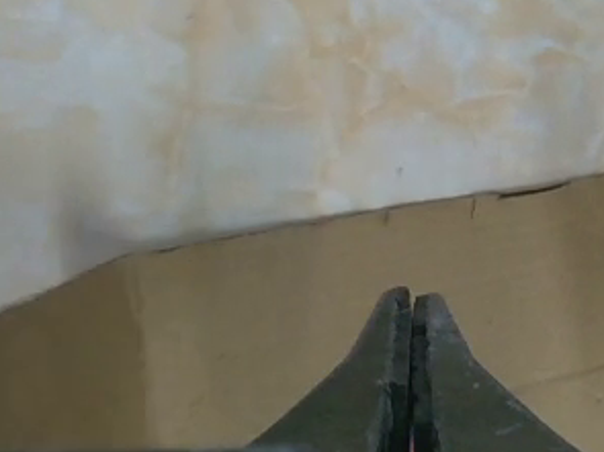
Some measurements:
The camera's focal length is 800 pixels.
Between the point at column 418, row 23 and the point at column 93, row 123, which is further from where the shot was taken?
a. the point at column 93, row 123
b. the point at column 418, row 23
b.
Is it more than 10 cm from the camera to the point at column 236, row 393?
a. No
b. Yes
b.
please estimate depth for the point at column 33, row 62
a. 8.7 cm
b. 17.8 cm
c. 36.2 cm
b.
